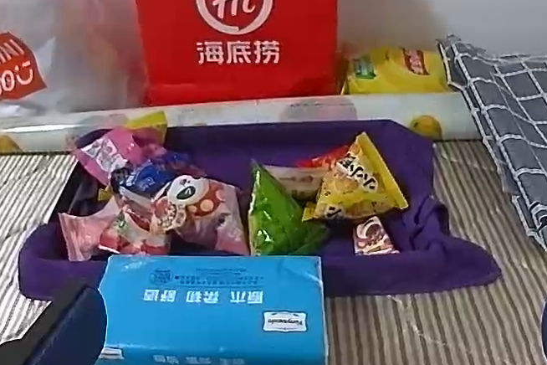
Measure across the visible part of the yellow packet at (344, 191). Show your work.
True span ≈ 8.2 cm
Edge pixels: (304, 214), (388, 167)
Span in pixels = √((388 − 304)² + (214 − 167)²) = 96 px
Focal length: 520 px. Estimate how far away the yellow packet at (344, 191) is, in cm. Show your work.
Distance = focal length × true span ÷ span in pixels = 520 × 8.2 ÷ 96 = 44.4 cm
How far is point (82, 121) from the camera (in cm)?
53.1
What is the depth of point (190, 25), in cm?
55.0
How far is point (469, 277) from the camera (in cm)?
39.6
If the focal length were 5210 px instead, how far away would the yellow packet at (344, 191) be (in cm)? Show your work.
Distance = focal length × true span ÷ span in pixels = 5210 × 8.2 ÷ 96 = 445.0 cm
